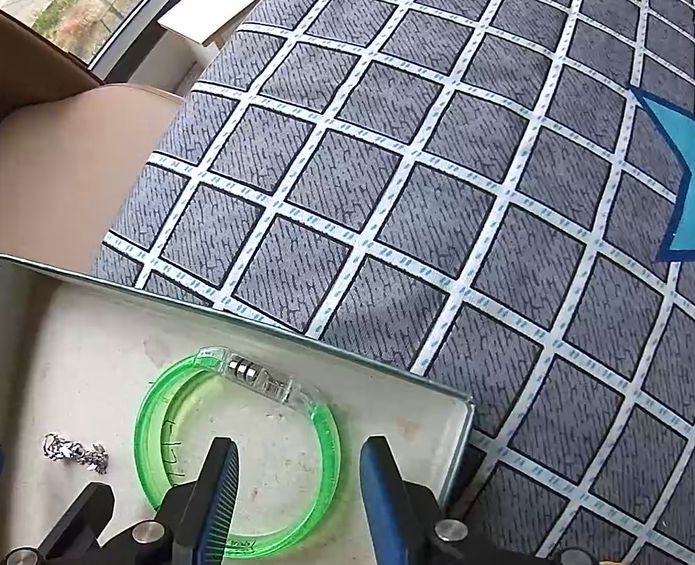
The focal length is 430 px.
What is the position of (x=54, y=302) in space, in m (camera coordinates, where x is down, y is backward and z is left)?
(0.005, -0.174, 0.140)

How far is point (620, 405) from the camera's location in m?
0.13

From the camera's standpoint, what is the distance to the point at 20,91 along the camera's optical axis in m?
0.37

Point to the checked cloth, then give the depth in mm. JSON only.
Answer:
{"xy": [448, 180], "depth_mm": 160}

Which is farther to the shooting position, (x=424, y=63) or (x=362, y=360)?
(x=424, y=63)

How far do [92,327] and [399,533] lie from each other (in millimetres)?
158

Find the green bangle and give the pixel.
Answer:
(237, 460)

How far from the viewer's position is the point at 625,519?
122 mm

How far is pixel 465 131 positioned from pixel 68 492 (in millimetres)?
237

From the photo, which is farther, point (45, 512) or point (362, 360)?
point (45, 512)

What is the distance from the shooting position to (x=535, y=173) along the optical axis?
0.16 metres

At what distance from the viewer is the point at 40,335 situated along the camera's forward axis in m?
0.17

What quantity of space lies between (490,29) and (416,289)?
13.7 centimetres

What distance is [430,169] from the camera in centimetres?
16.3

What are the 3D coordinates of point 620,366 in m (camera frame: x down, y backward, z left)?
(0.027, -0.136, -0.104)

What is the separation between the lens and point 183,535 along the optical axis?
68 millimetres

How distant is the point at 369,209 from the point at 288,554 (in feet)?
0.44

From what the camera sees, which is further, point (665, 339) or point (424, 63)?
point (424, 63)

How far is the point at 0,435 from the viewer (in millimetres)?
159
